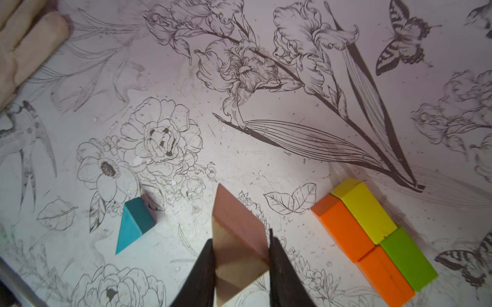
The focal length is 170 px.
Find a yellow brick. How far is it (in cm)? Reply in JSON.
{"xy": [362, 205], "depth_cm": 18.7}
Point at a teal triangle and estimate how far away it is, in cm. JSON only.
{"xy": [137, 220], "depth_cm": 20.2}
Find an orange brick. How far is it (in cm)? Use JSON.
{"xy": [349, 236], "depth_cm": 18.7}
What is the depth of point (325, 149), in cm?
21.9
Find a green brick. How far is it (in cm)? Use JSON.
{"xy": [407, 257], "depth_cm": 18.4}
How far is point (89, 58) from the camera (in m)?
0.234
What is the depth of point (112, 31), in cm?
23.3
